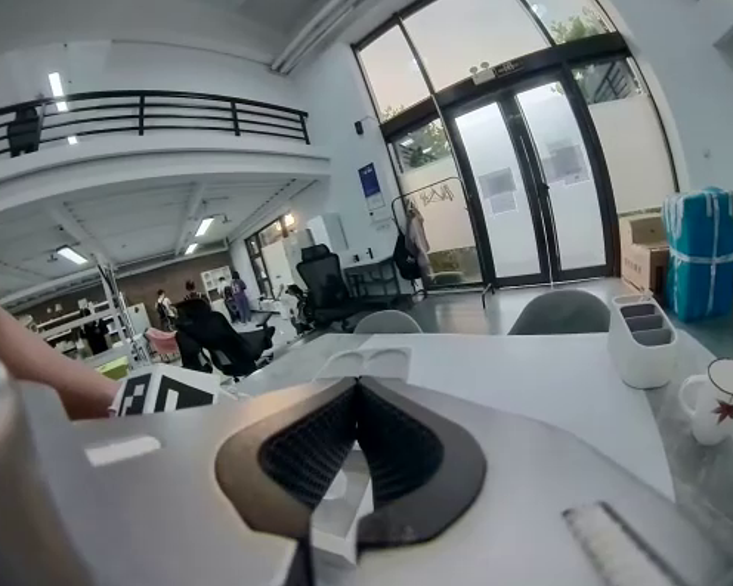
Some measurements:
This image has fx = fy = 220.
Report the depth value at the point at (506, 309). No need to be exact.
Answer: 2.1 m
dist the point at (393, 142) to the point at (300, 117)? No need to be exact.
Answer: 1.7 m
the depth at the point at (393, 142)? No need to be exact.
Answer: 2.6 m
Where along the depth axis is the point at (404, 158), counting from the camera? No need to be exact.
Answer: 2.7 m
Could you tell me how far apart the point at (374, 214) and the point at (356, 285) really are? No need to be exact.
Answer: 1.1 m
